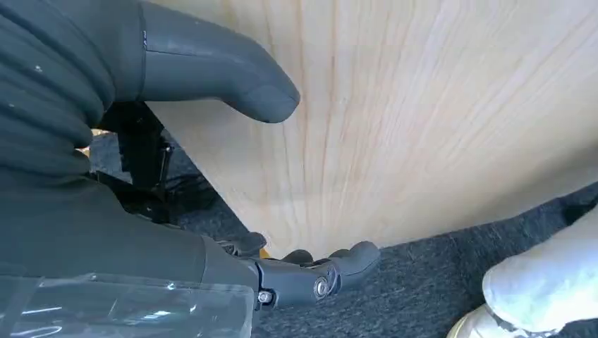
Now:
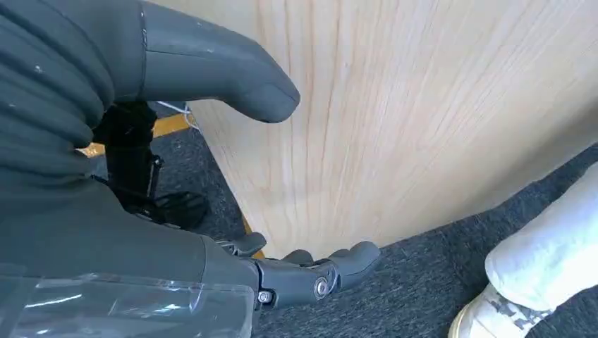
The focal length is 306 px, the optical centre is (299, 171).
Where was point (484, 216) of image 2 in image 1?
[500, 225]
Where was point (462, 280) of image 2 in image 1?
[467, 289]
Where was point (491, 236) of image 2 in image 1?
[504, 246]
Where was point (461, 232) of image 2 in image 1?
[473, 239]
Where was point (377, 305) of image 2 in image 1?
[377, 305]
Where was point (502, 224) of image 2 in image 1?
[518, 236]
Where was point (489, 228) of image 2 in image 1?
[503, 238]
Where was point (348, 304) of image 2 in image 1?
[348, 300]
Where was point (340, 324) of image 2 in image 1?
[338, 319]
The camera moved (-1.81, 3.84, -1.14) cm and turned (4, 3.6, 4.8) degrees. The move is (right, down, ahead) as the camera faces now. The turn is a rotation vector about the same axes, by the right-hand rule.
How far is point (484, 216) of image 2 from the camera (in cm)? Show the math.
Same point in image 1: (500, 225)
Lens distortion: small
Corrected for the turn = (500, 225) rotated by (-4, -3.6, -4.8) degrees = (480, 229)
Parallax in y = 229 - 216 = 13 px
Pixels from centre = 229 - 171 = 58 px
Depth = (focal length × move down - pixels from centre × move ahead) / parallax = (306 × 3.84 - 58 × (-1.14)) / 13 = (1175.04 - (-66.12)) / 13 = 1241.16 / 13 = 95.5 cm
